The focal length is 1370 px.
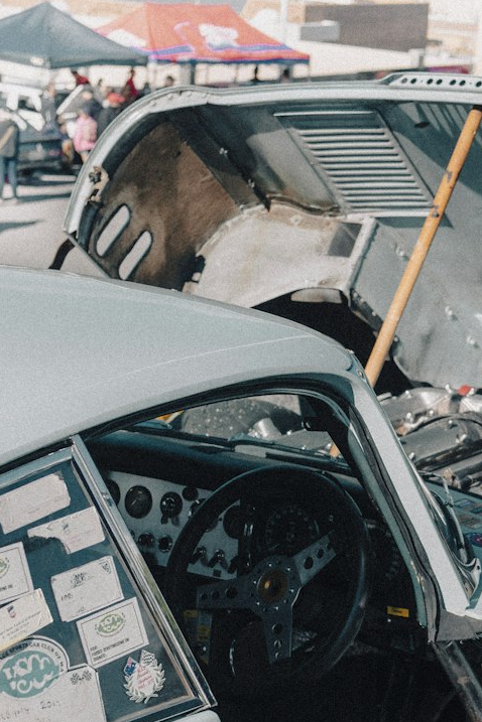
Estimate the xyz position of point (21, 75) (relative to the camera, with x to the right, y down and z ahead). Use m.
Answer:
(-4.32, -5.66, 27.66)

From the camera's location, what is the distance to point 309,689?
3.15 m

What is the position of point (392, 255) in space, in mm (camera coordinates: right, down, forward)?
(651, -455, 5856)

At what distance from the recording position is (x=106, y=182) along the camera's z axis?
536cm

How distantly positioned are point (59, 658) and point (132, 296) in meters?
0.77

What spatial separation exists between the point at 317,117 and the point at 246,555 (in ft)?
8.12

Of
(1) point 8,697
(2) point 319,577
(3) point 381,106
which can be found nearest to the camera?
(1) point 8,697

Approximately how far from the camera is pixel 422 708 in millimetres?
3580

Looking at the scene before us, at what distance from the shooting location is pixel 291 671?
3130mm

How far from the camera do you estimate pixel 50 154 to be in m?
24.2

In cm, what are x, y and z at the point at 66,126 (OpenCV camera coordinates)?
(-313, -422, 2509)

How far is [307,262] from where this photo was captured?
5.91 metres

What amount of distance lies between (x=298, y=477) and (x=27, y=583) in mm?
1225

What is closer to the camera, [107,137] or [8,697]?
[8,697]

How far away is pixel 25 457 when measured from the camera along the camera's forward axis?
2119mm

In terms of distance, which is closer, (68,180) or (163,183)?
(163,183)

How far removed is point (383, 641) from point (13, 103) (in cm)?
2242

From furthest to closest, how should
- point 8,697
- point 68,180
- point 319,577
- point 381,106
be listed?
point 68,180
point 381,106
point 319,577
point 8,697

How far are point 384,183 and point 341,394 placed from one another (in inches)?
113

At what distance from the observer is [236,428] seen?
5.26 metres

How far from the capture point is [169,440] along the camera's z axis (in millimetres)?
3578

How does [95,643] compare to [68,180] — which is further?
[68,180]

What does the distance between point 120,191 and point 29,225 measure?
48.0 ft
